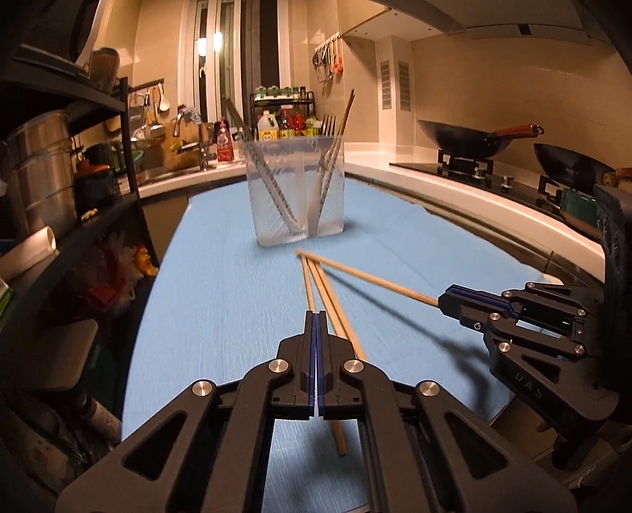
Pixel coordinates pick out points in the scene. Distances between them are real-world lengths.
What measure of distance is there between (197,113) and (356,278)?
129.2 centimetres

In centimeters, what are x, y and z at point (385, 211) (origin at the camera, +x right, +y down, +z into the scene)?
(13.8, -9.2, 47.3)

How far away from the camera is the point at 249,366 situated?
0.169 meters

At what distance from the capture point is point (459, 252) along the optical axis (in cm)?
31.1

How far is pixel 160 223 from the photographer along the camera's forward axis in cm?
87.7

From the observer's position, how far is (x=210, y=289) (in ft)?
0.863

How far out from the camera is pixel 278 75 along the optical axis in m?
1.327

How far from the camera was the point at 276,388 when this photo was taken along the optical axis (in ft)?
0.233

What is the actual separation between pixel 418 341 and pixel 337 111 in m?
1.316

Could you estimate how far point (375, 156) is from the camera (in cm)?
103.1

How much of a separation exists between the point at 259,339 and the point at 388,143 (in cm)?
127.9

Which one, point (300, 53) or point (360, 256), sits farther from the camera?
point (300, 53)

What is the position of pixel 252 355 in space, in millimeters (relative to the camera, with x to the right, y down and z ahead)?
(-52, 79, 180)

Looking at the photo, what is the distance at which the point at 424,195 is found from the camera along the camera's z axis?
1.758 ft

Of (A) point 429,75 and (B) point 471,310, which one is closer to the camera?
(B) point 471,310

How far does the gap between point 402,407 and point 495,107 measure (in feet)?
3.750

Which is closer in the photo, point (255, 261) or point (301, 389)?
point (301, 389)

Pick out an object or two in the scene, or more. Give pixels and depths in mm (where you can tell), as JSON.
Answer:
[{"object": "blue-covered tabletop", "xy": [221, 284], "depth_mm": 271}, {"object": "clear plastic utensil holder", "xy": [296, 190]}]
